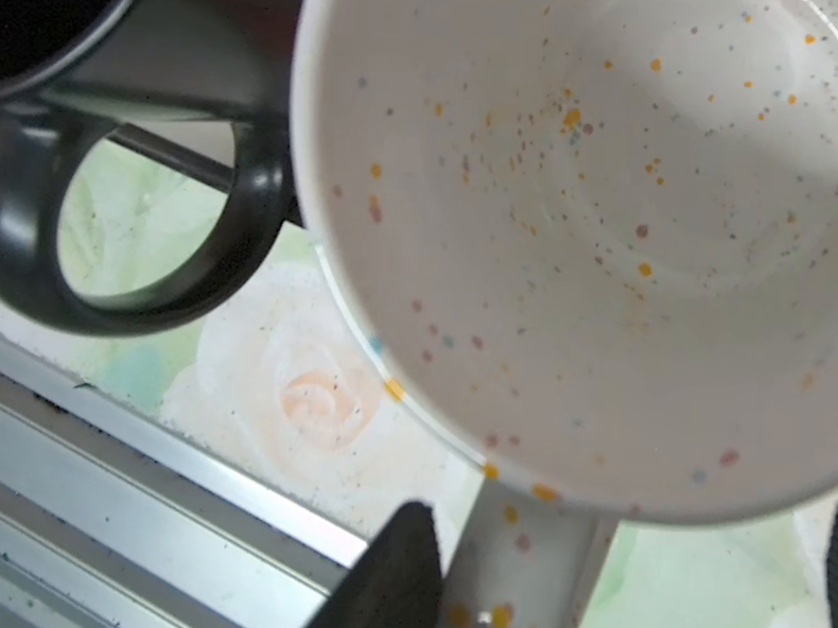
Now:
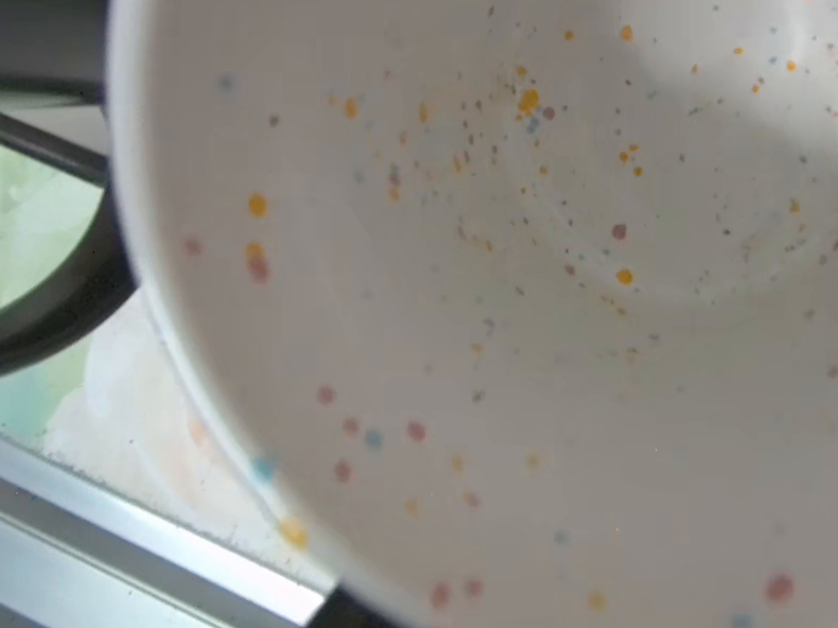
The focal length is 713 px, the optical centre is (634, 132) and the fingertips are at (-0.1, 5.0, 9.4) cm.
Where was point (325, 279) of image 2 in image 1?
[417, 229]
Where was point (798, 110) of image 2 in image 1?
[797, 137]
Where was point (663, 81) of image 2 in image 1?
[684, 106]
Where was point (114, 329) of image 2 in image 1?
[223, 314]
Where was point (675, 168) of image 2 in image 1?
[691, 179]
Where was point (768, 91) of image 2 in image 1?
[772, 119]
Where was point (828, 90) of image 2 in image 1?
[824, 121]
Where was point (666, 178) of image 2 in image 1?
[683, 188]
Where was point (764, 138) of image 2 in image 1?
[767, 159]
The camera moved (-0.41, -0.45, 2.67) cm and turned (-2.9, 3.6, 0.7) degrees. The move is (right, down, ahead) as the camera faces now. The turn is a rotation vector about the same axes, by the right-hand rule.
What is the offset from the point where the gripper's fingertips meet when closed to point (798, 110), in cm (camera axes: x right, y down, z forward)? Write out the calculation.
Match in image 1: (797, 137)
Lens distortion: small
Without the rotation = (797, 137) rotated by (2.9, -3.6, -0.7) degrees = (750, 99)
Parallax in x = 750 - 798 = -48 px
Pixels from centre = 750 - 634 = 116 px
Depth = (focal length * move right - pixels from centre * move ahead) / parallax = (713 * (-0.41) - 116 * 2.67) / (-48) = (-292.33 - 309.72) / (-48) = -602.05 / (-48) = 12.5 cm
Right of the camera = (x - centre x) * depth / focal length = (798 - 634) * 12.5 / 713 = 2.9 cm
Down from the camera = (y - centre y) * depth / focal length = (110 - 132) * 12.5 / 713 = -0.4 cm
Offset = (right, down, depth) - fingertips = (2.9, -0.4, 12.5) - (-0.1, 5.0, 9.4) = (3.0, -5.4, 3.1) cm
Would the fingertips close on that exact spot? no
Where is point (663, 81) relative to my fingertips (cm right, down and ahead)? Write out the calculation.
Match in image 1: (684, 106)
Lens distortion: small
Without the rotation = (684, 106) rotated by (2.9, -3.6, -0.7) degrees = (639, 70)
Parallax in x = 639 - 663 = -24 px
Pixels from centre = 639 - 634 = 5 px
Depth = (focal length * move right - pixels from centre * move ahead) / parallax = (713 * (-0.41) - 5 * 2.67) / (-24) = (-292.33 - 13.35) / (-24) = -305.68 / (-24) = 12.7 cm
Right of the camera = (x - centre x) * depth / focal length = (663 - 634) * 12.7 / 713 = 0.5 cm
Down from the camera = (y - centre y) * depth / focal length = (81 - 132) * 12.7 / 713 = -0.9 cm
Offset = (right, down, depth) - fingertips = (0.5, -0.9, 12.7) - (-0.1, 5.0, 9.4) = (0.6, -5.9, 3.3) cm
Would the fingertips close on that exact spot? no
